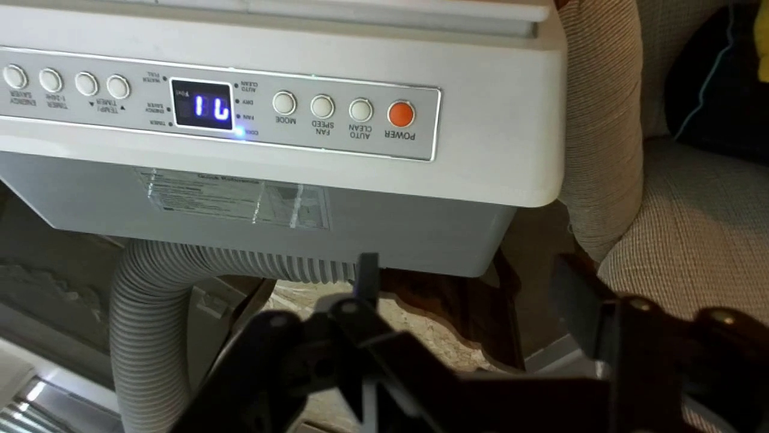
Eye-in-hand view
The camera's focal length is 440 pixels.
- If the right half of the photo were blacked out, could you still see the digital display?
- Yes
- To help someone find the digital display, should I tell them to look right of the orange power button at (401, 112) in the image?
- No
